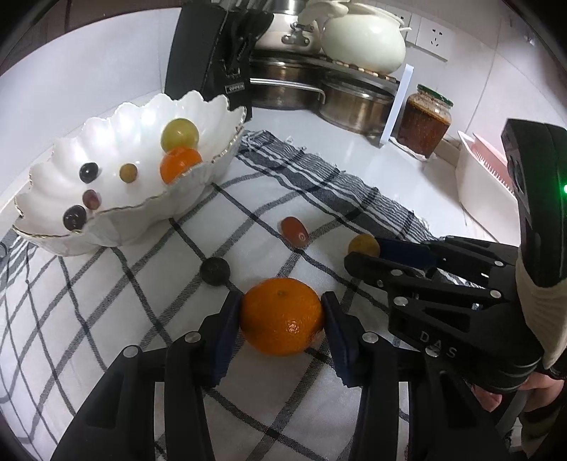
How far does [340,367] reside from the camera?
0.239ft

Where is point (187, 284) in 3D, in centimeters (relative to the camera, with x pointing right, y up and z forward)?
(-6.9, -3.2, 14.9)

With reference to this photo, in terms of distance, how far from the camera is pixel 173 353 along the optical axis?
0.215 feet

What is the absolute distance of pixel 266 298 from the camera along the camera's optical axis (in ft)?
0.346

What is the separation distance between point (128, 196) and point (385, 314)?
10.63 inches

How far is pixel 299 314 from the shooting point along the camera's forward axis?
100 mm

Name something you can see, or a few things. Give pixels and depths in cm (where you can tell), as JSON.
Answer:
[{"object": "large orange", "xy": [281, 316], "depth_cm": 9.8}, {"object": "red oval fruit", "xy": [295, 231], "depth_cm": 17.9}, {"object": "white scalloped bowl", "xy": [117, 226], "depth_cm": 10.9}, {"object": "white rack", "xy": [482, 177]}, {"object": "dark round fruit", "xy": [215, 271], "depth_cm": 14.7}]

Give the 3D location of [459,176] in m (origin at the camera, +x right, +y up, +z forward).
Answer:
(0.352, 0.127, 0.308)

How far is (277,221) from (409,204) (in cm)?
18.1

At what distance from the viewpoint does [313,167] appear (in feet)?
0.849

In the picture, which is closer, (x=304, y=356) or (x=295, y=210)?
(x=304, y=356)

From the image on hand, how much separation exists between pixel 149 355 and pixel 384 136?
404 millimetres

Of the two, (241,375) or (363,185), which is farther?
(363,185)

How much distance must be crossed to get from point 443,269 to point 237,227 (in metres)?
0.174

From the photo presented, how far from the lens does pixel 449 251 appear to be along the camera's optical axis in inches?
4.78

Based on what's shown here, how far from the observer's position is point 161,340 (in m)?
0.120

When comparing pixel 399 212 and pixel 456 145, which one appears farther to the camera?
pixel 456 145

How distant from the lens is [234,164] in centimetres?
24.7
